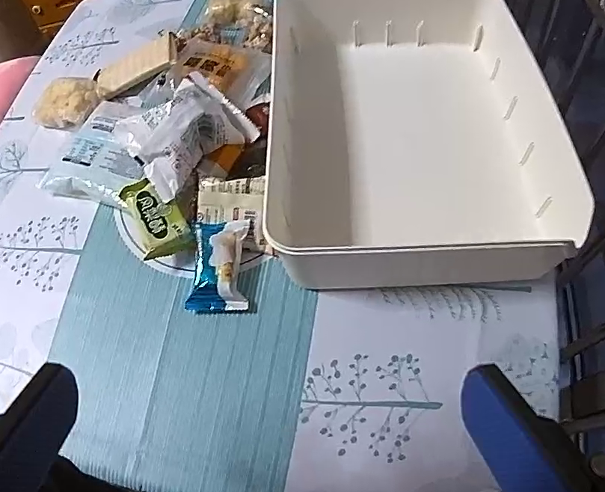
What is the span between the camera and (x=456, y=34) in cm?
47.5

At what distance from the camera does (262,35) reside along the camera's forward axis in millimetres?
485

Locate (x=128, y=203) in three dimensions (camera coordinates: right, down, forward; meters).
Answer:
(-0.149, -0.036, 0.371)

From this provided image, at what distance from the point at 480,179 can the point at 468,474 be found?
0.856 feet

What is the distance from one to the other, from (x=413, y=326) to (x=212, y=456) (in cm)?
18.7

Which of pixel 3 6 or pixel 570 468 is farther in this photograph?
pixel 3 6

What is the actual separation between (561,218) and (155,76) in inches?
18.37

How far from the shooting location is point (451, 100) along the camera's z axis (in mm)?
453

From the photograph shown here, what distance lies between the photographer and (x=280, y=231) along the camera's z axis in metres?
0.34

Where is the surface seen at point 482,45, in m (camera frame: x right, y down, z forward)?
(0.216, -0.232, 0.473)

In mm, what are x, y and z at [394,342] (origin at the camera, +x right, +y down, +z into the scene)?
(73, 76, 349)

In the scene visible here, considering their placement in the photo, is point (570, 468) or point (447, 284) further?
point (447, 284)

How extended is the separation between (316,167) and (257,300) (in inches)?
5.37

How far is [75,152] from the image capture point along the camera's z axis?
1.411ft

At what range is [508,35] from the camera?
15.76 inches

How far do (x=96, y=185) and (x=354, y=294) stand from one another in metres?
0.26

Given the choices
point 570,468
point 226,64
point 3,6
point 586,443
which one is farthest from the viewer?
point 3,6

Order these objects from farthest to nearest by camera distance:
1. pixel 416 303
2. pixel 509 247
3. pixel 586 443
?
pixel 586 443 > pixel 416 303 > pixel 509 247

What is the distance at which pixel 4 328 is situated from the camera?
0.38m

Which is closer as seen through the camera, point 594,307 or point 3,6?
point 594,307

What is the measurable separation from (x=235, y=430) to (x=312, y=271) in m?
0.14

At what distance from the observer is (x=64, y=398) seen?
0.10m

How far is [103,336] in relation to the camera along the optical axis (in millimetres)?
369
